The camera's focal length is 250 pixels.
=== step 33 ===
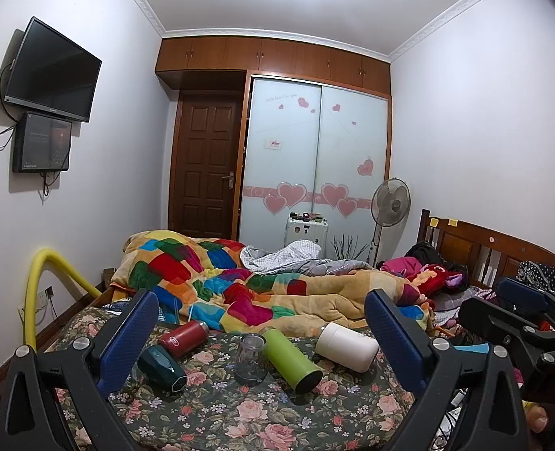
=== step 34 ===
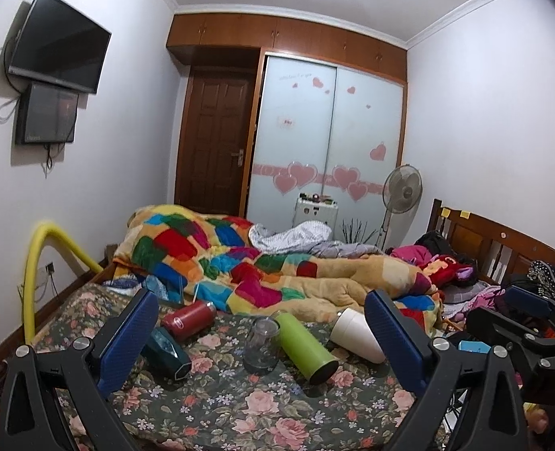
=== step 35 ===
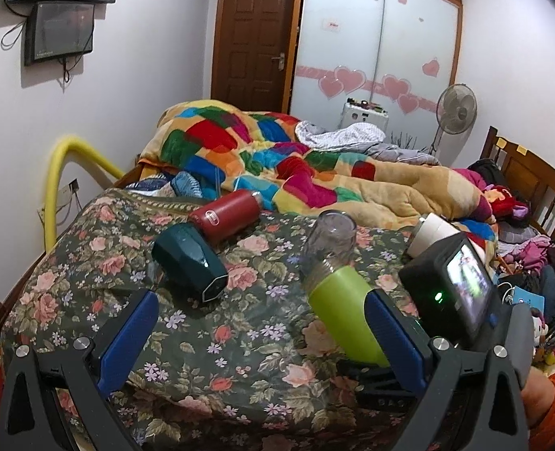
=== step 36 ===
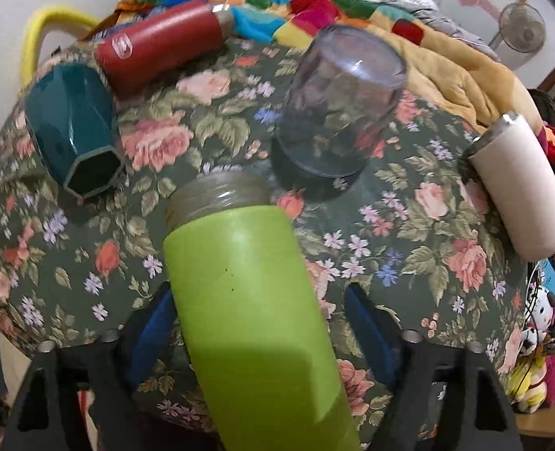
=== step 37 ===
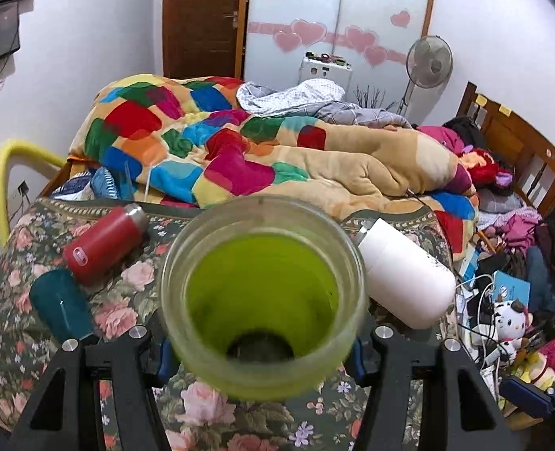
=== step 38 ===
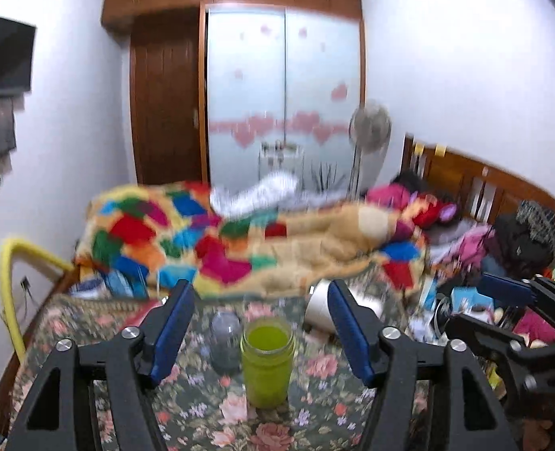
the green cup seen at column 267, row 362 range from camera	9.1 inches
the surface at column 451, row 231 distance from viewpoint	42.2 inches
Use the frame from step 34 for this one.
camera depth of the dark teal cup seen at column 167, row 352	13.7 inches
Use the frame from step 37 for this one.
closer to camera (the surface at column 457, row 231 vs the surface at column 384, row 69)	the surface at column 457, row 231
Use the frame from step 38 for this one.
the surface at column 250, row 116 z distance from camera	81.6 inches
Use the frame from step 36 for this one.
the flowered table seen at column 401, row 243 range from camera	6.4 inches
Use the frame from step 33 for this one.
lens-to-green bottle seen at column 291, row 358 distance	17.8 inches
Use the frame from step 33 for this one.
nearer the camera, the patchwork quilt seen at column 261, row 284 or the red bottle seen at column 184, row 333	the red bottle
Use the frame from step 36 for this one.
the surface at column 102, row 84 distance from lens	5.0 inches
